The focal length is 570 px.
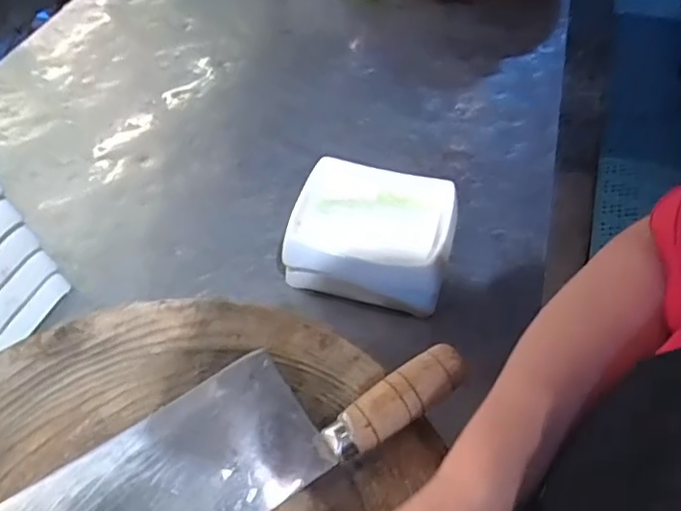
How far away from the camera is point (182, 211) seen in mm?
658

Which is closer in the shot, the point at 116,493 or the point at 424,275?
the point at 116,493

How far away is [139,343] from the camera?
1.419ft

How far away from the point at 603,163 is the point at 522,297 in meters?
1.27

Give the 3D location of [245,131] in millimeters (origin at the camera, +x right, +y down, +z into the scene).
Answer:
(-120, -158, 729)

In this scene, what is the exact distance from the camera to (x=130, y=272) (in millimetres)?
612

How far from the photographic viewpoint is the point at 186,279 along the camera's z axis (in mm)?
607

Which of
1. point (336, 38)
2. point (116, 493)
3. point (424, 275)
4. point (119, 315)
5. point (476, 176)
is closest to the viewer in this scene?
point (116, 493)

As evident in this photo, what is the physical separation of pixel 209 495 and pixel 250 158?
436mm

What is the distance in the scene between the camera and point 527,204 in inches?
25.34

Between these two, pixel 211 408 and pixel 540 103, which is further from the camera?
pixel 540 103

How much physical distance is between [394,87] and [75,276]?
1.510 ft

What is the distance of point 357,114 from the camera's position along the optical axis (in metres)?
0.74

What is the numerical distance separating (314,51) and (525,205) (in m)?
0.40

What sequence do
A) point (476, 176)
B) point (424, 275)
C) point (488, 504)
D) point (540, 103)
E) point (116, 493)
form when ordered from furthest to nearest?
point (540, 103)
point (476, 176)
point (424, 275)
point (116, 493)
point (488, 504)

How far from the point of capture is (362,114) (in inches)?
29.27

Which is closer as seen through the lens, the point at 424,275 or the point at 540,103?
the point at 424,275

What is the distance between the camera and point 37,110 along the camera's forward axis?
0.77 m

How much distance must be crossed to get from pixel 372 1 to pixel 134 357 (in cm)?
67.2

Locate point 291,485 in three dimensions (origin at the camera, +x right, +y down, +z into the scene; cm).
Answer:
(-3.0, 14.1, 35.1)

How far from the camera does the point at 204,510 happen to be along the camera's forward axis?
0.35m

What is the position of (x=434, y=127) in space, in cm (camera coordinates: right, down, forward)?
(12.0, -16.3, 72.1)

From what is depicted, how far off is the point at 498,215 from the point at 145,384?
0.41 m
